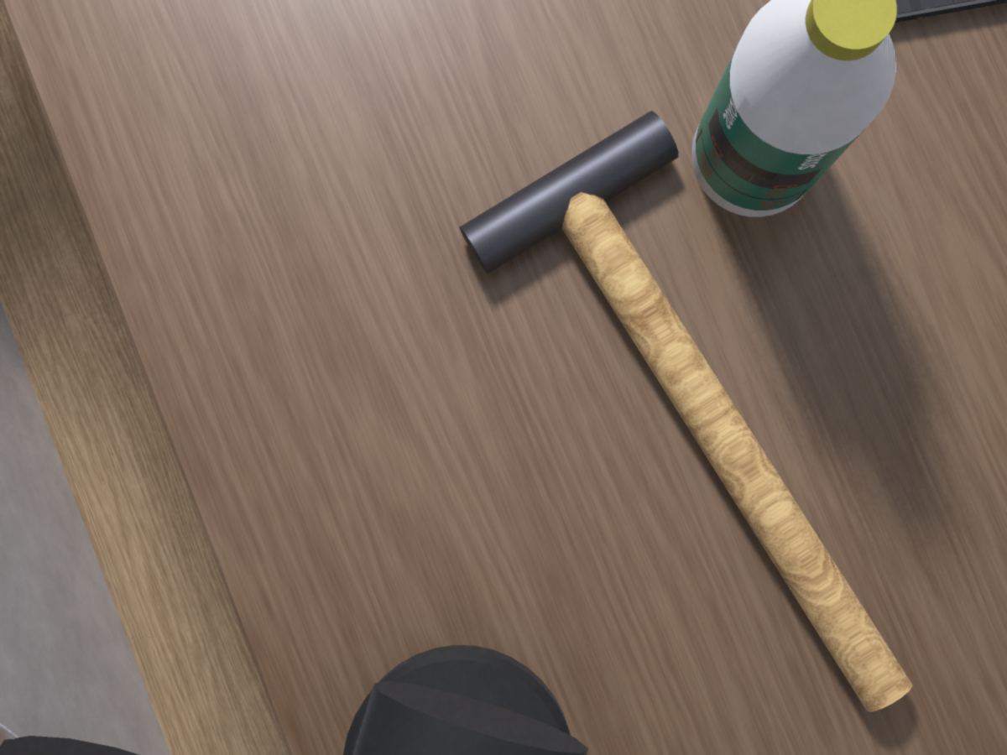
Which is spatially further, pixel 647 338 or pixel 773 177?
pixel 647 338

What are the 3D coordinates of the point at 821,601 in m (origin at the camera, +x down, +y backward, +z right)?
(0.105, -0.660, 0.149)

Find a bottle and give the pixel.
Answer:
[793, 101]

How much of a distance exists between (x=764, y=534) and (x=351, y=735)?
21.4 centimetres

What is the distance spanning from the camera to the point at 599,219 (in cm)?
67.8

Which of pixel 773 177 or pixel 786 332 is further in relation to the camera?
pixel 786 332

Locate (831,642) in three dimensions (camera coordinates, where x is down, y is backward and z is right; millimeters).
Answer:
(124, -663, 154)

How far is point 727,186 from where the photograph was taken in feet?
2.193

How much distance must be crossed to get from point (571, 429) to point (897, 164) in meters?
0.211

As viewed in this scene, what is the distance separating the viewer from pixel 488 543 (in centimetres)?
68.8

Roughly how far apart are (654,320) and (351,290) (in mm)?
151

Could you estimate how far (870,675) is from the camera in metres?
0.656

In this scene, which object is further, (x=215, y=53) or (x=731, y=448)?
(x=215, y=53)

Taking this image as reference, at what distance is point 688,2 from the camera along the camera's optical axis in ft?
2.344

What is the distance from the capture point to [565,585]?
68.5 centimetres

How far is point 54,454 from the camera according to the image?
143.4 centimetres

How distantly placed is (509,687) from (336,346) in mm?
186

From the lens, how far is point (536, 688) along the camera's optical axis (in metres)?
0.648
